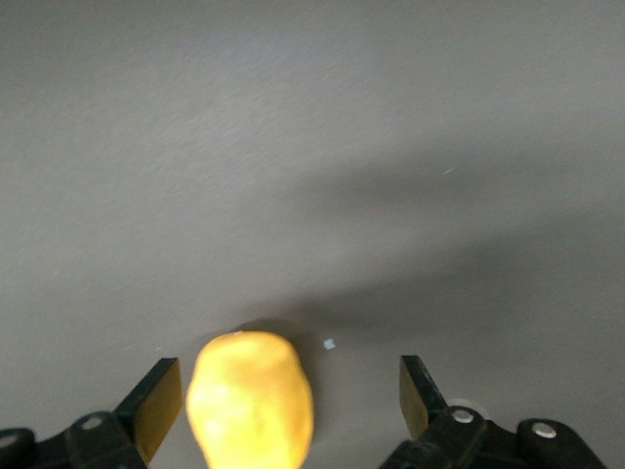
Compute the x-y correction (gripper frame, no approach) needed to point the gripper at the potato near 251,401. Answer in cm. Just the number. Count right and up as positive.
[-2.2, -2.1]

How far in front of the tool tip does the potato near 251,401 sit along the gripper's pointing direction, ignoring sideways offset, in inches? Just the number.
0.9

